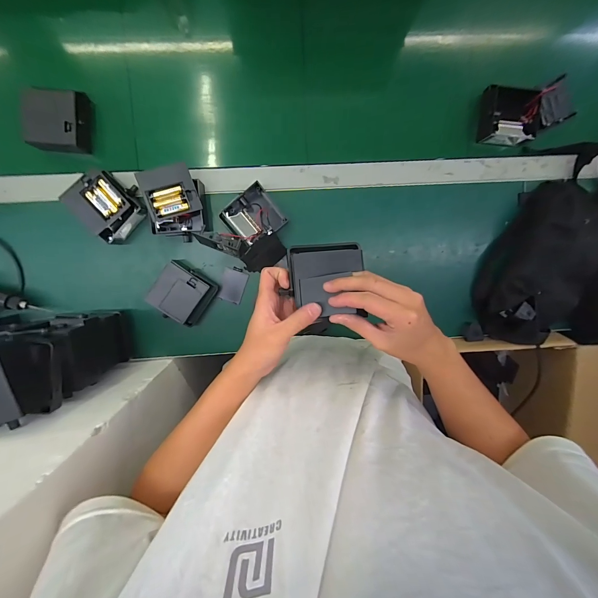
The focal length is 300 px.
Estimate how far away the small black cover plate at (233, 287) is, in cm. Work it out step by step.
Edge pixels: (238, 267), (227, 301)
True size: about 6.8 cm
Size in pixels = sqrt((238 - 227)^2 + (301 - 267)^2) = 36 px
Depth = focal length * true size / size in pixels = 300 * 6.8 / 36 = 56.7 cm
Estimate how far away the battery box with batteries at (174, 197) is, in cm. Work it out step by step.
Edge pixels: (162, 166), (186, 241)
True size: about 13.4 cm
Size in pixels = sqrt((186 - 162)^2 + (241 - 166)^2) = 79 px
Depth = focal length * true size / size in pixels = 300 * 13.4 / 79 = 50.9 cm
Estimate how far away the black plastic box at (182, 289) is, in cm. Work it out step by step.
Edge pixels: (158, 277), (206, 309)
True size: about 10.4 cm
Size in pixels = sqrt((206 - 158)^2 + (309 - 277)^2) = 58 px
Depth = focal length * true size / size in pixels = 300 * 10.4 / 58 = 53.8 cm
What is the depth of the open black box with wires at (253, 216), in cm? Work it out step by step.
Edge pixels: (246, 189), (278, 231)
True size: about 9.3 cm
Size in pixels = sqrt((278 - 246)^2 + (231 - 189)^2) = 53 px
Depth = focal length * true size / size in pixels = 300 * 9.3 / 53 = 52.6 cm
